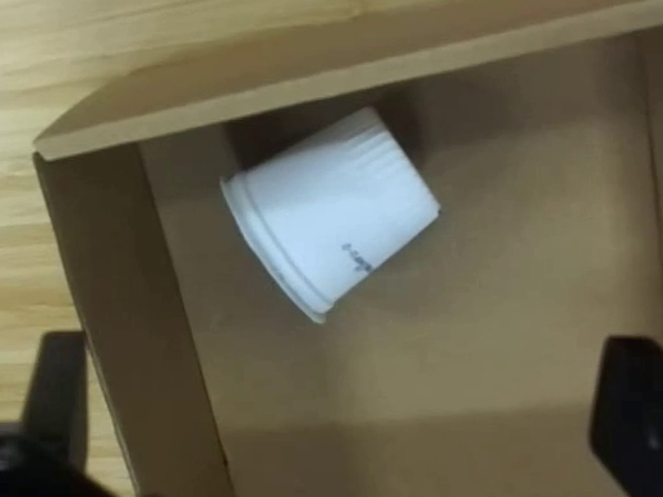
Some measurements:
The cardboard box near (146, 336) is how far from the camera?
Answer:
It's about 0.279 meters away.
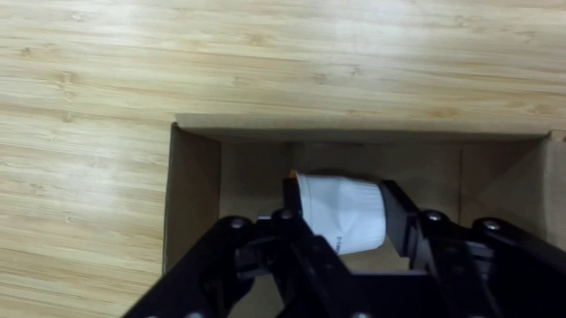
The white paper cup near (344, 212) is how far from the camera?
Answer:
It's about 0.156 meters away.
